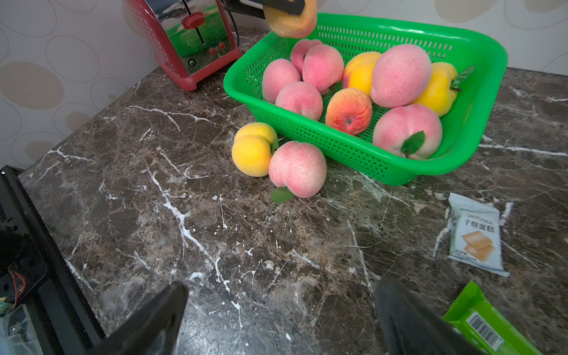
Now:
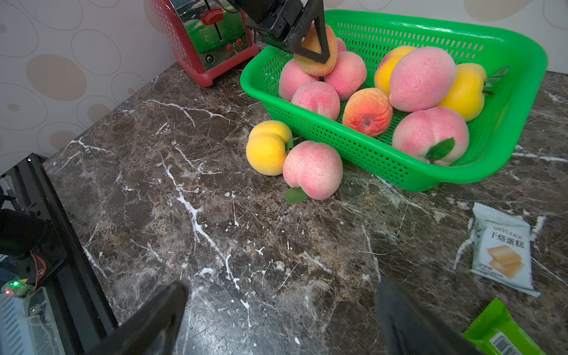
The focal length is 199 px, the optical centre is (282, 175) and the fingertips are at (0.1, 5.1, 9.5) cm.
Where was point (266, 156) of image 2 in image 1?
[251, 157]
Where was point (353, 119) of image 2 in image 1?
[335, 118]
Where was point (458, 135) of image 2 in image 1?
[430, 130]
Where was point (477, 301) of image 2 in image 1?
[454, 284]
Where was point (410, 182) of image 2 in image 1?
[390, 177]
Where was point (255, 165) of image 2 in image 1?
[241, 167]
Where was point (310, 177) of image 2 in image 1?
[295, 176]
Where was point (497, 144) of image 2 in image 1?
[465, 136]
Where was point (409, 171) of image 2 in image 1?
[388, 166]
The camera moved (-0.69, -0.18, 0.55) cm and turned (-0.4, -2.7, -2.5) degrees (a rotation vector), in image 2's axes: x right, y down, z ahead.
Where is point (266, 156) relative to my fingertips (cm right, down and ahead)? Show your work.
In image 1: (251, 157)
Lens distortion: small
Without the rotation = (251, 157) rotated by (0.4, 2.7, 2.5) degrees = (261, 155)
Parallax in x = 261 - 266 = -5 px, too small to triangulate
Depth ~ 29.3 cm
Right of the camera ~ -2.5 cm
Down from the camera ~ -2.7 cm
Offset = (right, down, depth) - fingertips = (-2.5, -2.7, 29.3) - (0.1, 5.1, 9.5) = (-2.6, -7.8, 19.8) cm
Between the fingers? no
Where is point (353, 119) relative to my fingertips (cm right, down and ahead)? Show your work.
In image 1: (335, 118)
Lens distortion: small
Without the rotation = (335, 118) rotated by (0.4, 2.7, 2.5) degrees = (348, 118)
Parallax in x = 348 - 353 = -5 px, too small to triangulate
Depth ~ 30.5 cm
Right of the camera ~ 10.8 cm
Down from the camera ~ -8.0 cm
Offset = (right, down, depth) - fingertips = (10.8, -8.0, 30.5) - (0.1, 5.1, 9.5) = (10.7, -13.1, 21.0) cm
Between the fingers? no
